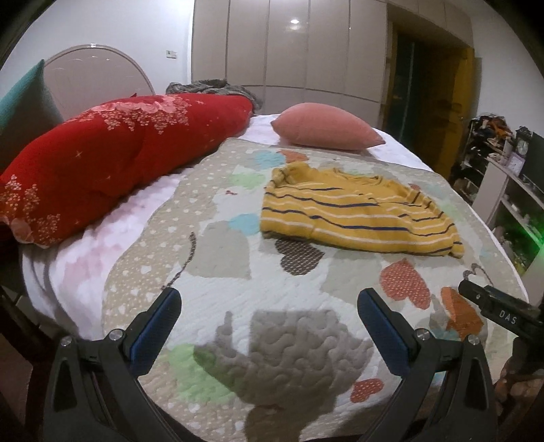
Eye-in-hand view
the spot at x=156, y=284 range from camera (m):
0.231
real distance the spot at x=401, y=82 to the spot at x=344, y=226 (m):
3.392
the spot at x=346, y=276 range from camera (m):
0.266
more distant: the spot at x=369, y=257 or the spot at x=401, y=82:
spot at x=401, y=82
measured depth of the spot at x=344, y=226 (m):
0.312
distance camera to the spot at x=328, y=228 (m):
0.302
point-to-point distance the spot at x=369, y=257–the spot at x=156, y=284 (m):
0.305
